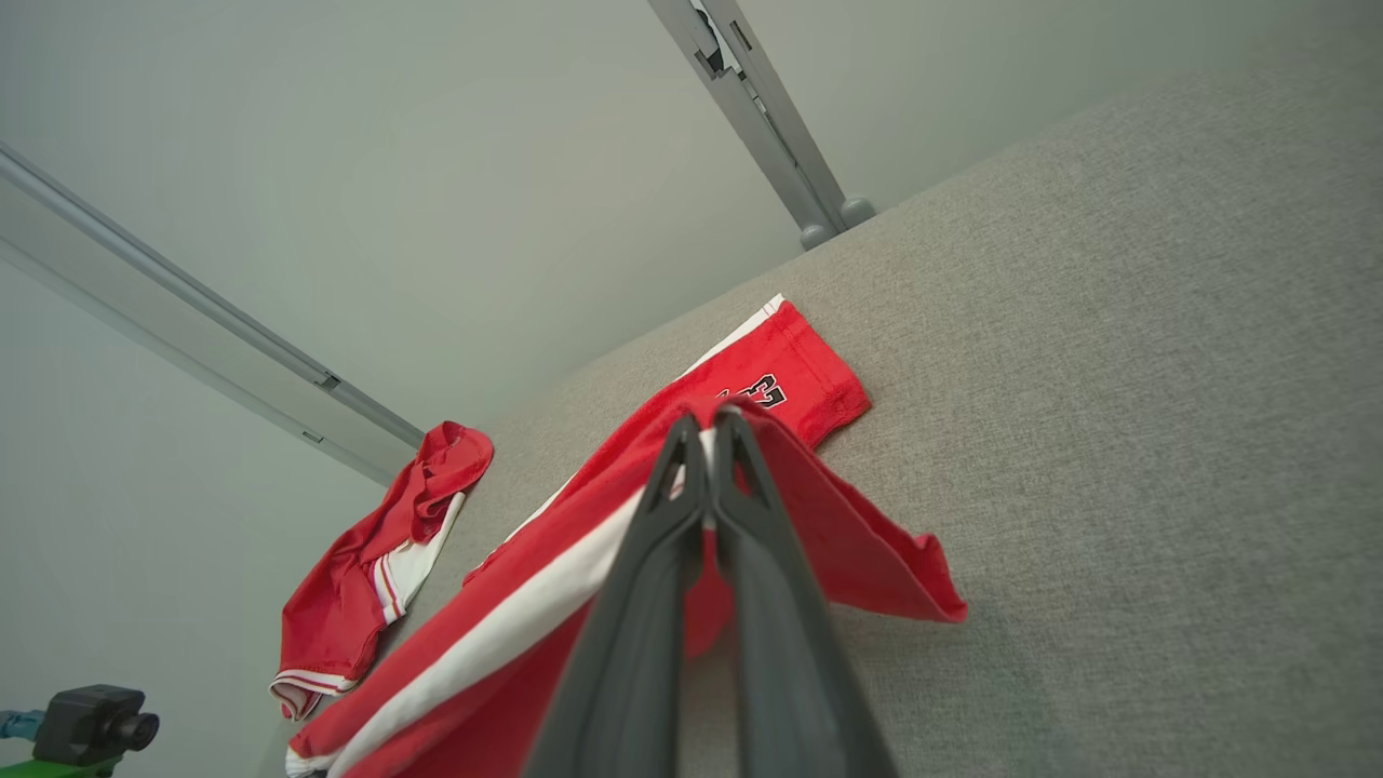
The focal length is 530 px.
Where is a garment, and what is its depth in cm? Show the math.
Pixel: (352, 595)
Edge pixels: (282, 708), (459, 425)
Apparent span = sqrt((459 - 282)^2 + (708 - 425)^2) = 334 px
Actual span: about 31.4 cm
Depth = focal length * actual span / apparent span = 530 * 31.4 / 334 = 49.8 cm
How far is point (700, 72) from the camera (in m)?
0.55
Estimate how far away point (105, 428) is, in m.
0.71
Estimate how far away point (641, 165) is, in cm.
62.4
